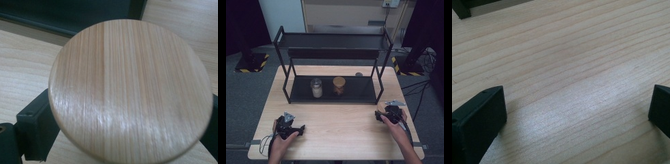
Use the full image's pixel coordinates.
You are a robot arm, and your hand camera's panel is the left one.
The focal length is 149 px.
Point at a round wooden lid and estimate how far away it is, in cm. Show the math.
Position in the image: (129, 92)
Endpoints: (48, 91), (211, 91)
Apparent size = 211 - 48 = 163 px
Actual size ≈ 6.3 cm
Depth = focal length × actual size / apparent size = 149 × 6.3 / 163 = 5.8 cm
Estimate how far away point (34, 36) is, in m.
0.183
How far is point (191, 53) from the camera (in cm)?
6.8
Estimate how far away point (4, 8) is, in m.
0.184
